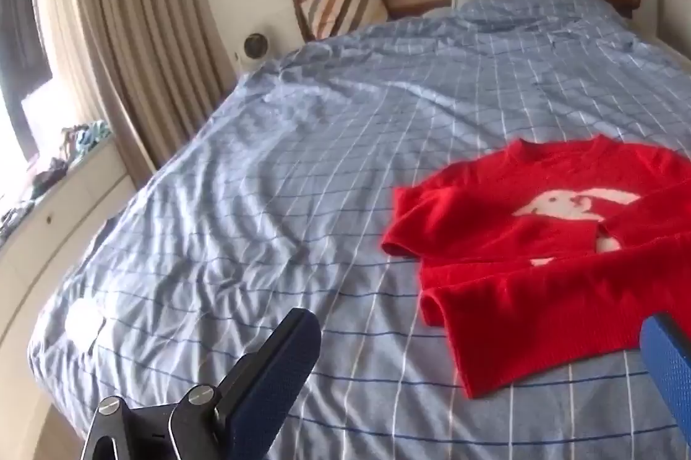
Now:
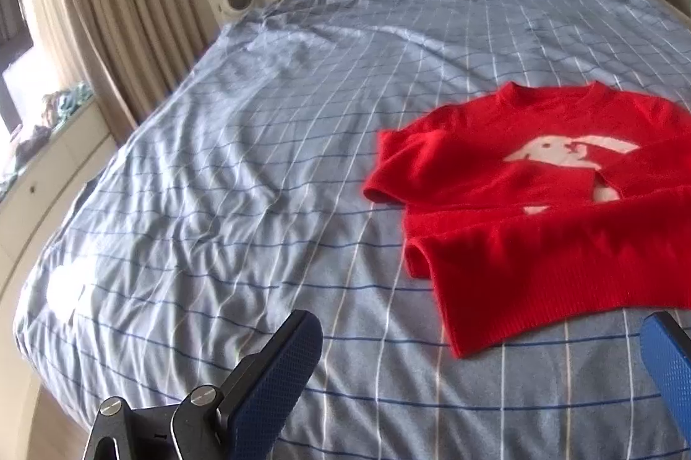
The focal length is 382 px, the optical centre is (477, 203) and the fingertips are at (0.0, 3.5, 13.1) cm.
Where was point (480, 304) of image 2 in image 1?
[490, 350]
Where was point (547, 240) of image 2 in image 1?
[552, 289]
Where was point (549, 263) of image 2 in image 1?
[554, 310]
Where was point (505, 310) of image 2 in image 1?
[513, 355]
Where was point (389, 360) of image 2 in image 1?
[405, 400]
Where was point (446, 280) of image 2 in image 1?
[458, 328]
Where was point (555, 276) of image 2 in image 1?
[560, 322]
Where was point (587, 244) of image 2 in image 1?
[590, 292]
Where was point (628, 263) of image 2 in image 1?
[629, 308]
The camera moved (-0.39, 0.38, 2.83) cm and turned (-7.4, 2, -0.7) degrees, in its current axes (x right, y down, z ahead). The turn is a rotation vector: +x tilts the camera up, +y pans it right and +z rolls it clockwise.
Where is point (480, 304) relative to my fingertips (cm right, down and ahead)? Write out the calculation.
Same point in image 1: (490, 350)
Lens distortion: small
With the camera's turn undone = (490, 350) rotated by (7.4, -2, 0.7) degrees = (475, 296)
Disparity in y = 296 − 304 = -8 px, too small to triangulate
Depth ≈ 29.1 cm
Right of the camera ≈ 0.2 cm
Down from the camera ≈ 7.9 cm
Offset = (right, down, depth) − fingertips = (0.2, 7.9, 29.1) − (0.0, 3.5, 13.1) = (0.2, 4.4, 16.0) cm
Would closing now pinch that exact spot? no
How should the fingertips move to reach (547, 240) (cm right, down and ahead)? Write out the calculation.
Same point in image 1: (552, 289)
Lens distortion: too large to triangulate
Depth ≈ 32.0 cm
Right of the camera = (x − centre x) × depth ÷ focal length = (547 − 477) × 32.0 ÷ 382 = 5.9 cm
Down from the camera = (y − centre y) × depth ÷ focal length = (240 − 203) × 32.0 ÷ 382 = 3.1 cm
Offset = (right, down, depth) − fingertips = (5.9, 3.1, 32.0) − (0.0, 3.5, 13.1) = (5.9, -0.4, 18.9) cm
Would closing now pinch that exact spot? no
